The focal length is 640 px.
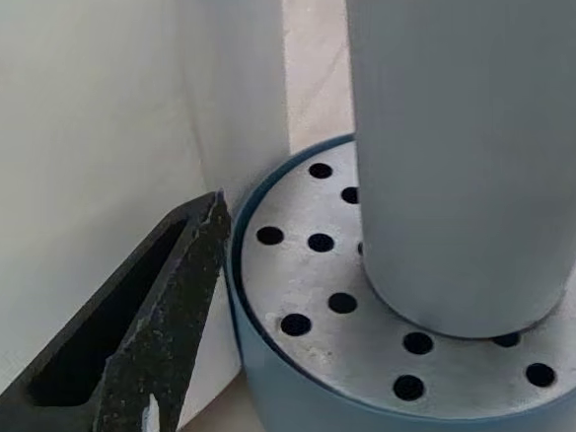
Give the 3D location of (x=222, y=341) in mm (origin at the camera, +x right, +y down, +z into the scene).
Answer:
(-19, 38, 201)

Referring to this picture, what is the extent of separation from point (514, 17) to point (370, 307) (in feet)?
0.344

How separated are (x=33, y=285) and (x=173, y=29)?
0.201 ft

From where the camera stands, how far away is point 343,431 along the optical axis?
0.569ft

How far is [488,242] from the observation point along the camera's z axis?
149 mm

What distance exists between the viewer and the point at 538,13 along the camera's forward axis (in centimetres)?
10.5

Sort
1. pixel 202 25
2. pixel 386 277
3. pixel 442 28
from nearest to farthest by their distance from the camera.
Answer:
pixel 442 28, pixel 202 25, pixel 386 277

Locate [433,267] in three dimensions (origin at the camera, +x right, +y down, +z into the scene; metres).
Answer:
(0.038, 0.013, 0.163)

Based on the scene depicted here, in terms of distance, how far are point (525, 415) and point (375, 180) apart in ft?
0.237

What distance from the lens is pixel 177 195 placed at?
0.160 m

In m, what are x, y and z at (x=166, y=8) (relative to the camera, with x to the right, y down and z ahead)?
(-0.023, -0.041, 0.136)

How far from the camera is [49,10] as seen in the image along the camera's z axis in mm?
119

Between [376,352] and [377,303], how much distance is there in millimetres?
20

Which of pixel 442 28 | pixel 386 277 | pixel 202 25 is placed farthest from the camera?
pixel 386 277

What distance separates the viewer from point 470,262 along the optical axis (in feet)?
0.511

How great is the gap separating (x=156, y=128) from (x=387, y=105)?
50 mm

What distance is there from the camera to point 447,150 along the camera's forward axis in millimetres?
134

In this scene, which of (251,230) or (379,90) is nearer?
(379,90)

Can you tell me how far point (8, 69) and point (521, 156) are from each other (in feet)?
0.315

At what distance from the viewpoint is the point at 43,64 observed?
12.3 centimetres

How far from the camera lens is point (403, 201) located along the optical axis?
15.4 cm

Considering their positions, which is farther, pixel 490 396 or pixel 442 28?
pixel 490 396

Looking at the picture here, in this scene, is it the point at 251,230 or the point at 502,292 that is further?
the point at 251,230
